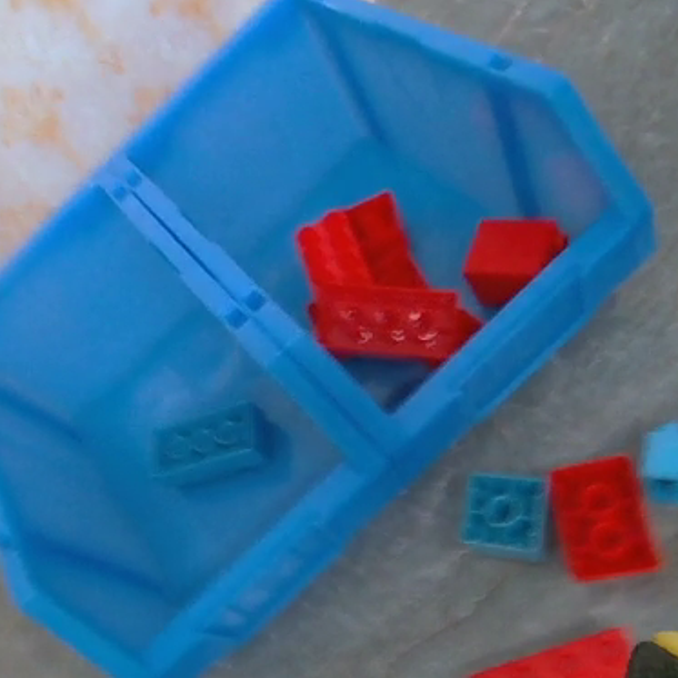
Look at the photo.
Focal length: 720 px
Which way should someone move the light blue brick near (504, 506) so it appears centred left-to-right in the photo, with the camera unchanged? Left
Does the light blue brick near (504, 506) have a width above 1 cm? Yes
